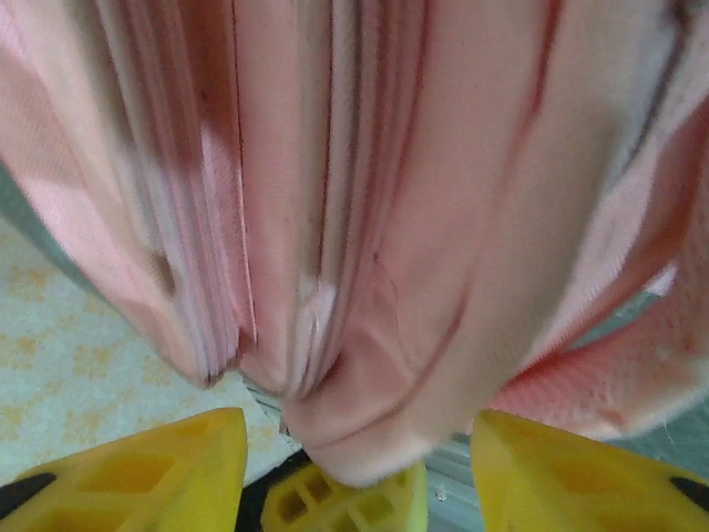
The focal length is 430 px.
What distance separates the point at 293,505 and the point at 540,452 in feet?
0.361

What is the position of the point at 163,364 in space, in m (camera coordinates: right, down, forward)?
(-0.316, 0.164, 0.696)

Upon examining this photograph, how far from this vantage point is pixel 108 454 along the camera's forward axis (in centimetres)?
6.9

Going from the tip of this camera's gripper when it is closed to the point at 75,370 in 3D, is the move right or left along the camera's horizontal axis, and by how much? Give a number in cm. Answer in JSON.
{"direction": "left", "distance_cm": 41.5}

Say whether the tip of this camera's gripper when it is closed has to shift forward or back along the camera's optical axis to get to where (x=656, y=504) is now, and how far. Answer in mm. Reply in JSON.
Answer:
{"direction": "back", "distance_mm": 36}

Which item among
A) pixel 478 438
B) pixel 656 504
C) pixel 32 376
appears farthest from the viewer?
pixel 32 376

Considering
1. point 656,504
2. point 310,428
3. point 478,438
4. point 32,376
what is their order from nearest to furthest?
point 656,504
point 478,438
point 310,428
point 32,376

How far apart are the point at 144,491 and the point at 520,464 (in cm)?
5.8

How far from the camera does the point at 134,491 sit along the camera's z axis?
0.216 ft

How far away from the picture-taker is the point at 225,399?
745mm

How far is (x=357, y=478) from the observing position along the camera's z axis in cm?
14.1

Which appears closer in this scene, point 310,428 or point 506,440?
point 506,440

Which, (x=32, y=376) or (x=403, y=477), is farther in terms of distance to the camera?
(x=32, y=376)

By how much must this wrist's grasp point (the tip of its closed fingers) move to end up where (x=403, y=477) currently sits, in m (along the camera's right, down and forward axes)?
(0.016, 0.042, 0.062)

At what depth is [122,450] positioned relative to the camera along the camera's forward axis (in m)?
0.071

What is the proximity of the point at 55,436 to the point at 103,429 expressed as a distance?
5.8 cm

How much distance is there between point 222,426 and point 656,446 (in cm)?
21.7

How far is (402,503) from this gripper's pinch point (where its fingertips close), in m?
0.076

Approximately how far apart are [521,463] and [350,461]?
0.260ft

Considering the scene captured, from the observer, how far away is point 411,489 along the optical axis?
154 mm

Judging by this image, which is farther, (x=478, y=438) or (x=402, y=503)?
(x=402, y=503)

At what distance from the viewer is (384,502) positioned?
0.149 meters

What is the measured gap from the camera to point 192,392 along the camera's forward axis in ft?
2.348

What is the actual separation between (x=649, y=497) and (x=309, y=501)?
4.65 inches

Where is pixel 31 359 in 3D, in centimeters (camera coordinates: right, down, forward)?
(-45.9, 13.6, 60.1)

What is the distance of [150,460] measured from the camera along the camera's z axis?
0.072 meters

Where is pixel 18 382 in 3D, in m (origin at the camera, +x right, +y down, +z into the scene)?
(-0.468, 0.166, 0.589)
